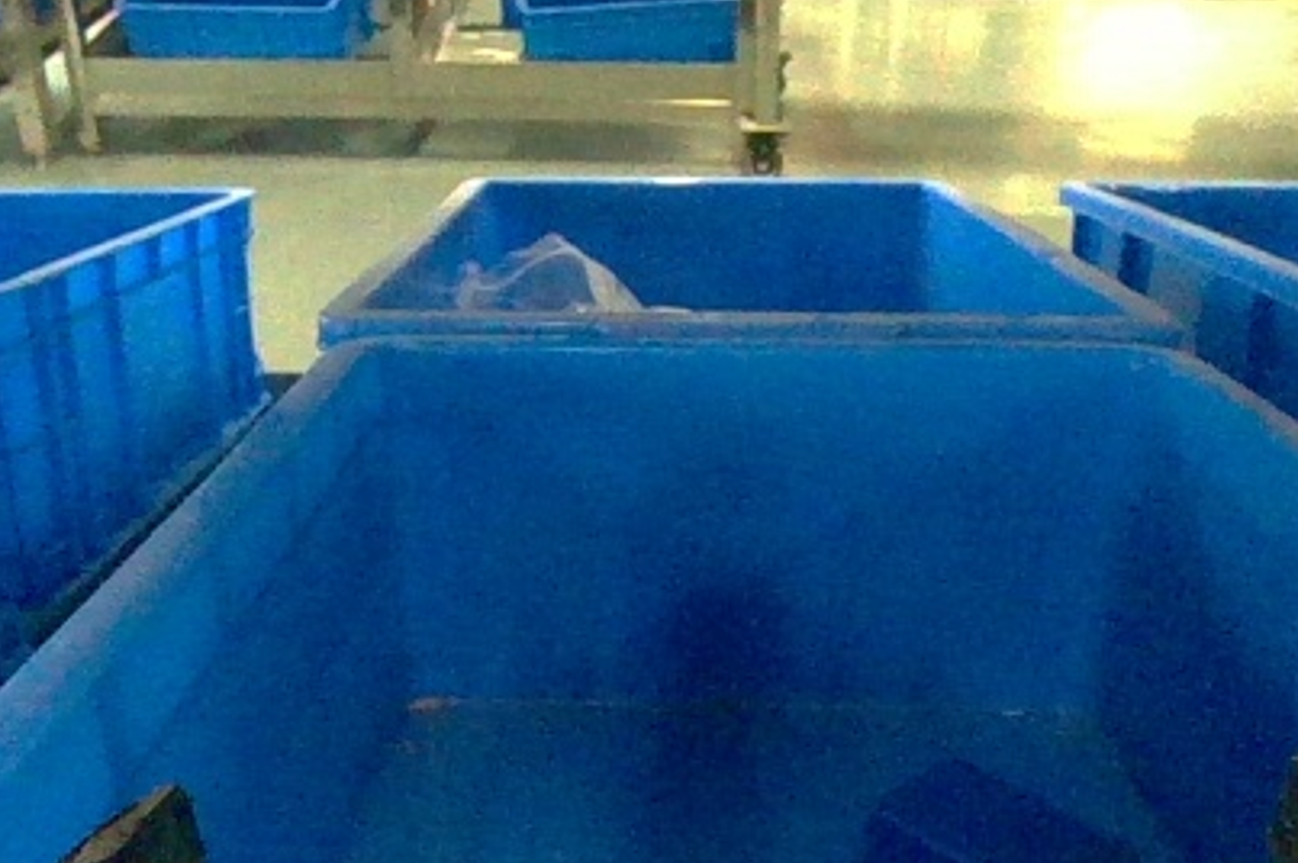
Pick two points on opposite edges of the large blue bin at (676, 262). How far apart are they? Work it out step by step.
Actual size ≈ 33.9 cm
Opposite edges: (384, 262), (1074, 262)
Size in the image = 1074 - 384 = 690 px
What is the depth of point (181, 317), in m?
0.832
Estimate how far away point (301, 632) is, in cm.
39.5
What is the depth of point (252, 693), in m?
0.349
